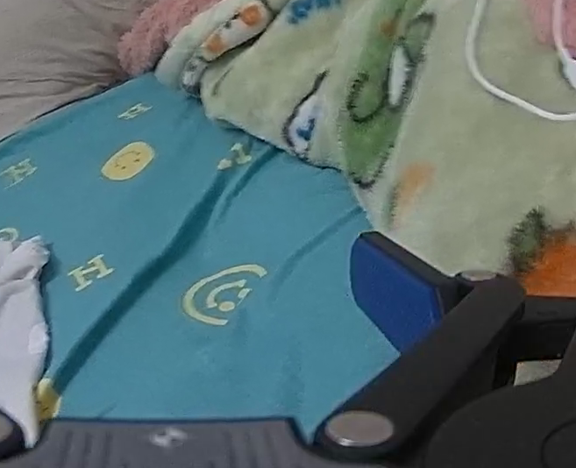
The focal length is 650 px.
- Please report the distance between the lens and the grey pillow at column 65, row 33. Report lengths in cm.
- approx. 102.4cm
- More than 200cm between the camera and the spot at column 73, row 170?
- no
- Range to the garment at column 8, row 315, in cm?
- approx. 57.8cm
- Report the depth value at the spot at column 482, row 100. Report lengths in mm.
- approx. 342mm
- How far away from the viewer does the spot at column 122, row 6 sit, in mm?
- approx. 1038mm
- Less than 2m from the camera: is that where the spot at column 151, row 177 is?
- yes
